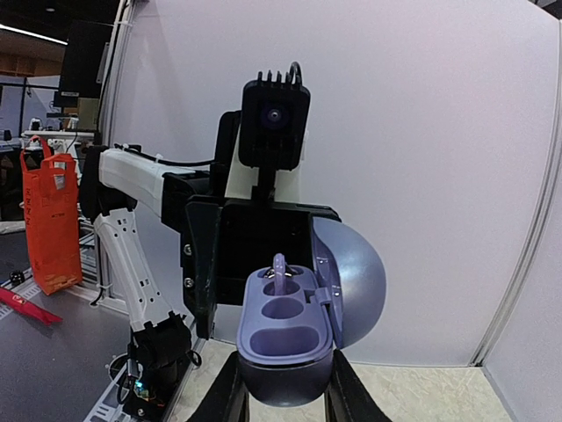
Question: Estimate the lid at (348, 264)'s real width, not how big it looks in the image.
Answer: about 23 mm

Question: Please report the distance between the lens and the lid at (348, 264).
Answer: about 92 mm

